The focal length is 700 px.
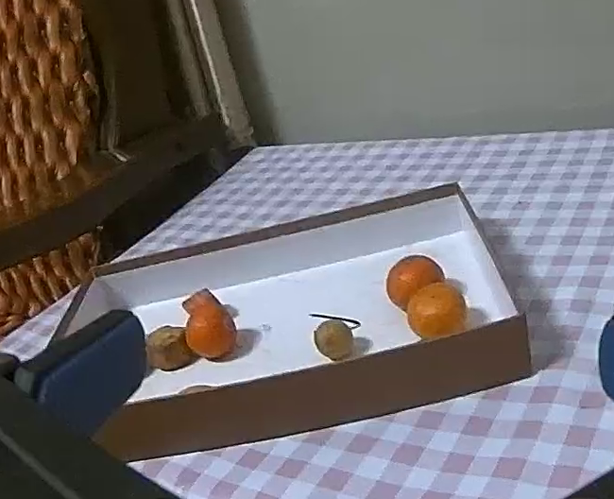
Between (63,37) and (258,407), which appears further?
(63,37)

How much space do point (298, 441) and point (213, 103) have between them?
0.643 meters

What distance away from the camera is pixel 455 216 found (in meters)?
0.572

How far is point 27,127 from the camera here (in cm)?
94.1

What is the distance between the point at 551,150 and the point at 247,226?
0.319 metres

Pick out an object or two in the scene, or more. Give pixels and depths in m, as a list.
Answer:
- box (335, 395): 0.402 m

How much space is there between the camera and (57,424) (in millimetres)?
77

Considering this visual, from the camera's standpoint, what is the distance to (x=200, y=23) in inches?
35.54

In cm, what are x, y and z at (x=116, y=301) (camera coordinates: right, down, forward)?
(-16.9, 4.9, 61.2)

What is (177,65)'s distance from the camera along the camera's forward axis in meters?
0.939

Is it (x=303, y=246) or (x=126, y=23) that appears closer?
(x=303, y=246)

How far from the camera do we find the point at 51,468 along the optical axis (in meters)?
0.068

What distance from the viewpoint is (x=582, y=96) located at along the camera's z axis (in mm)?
718

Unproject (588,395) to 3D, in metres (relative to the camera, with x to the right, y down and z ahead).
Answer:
(0.154, 0.085, 0.367)

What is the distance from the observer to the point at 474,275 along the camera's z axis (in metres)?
0.516

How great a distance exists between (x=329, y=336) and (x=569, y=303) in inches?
6.34

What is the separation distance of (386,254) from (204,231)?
9.38 inches

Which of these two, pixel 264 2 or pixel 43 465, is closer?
pixel 43 465
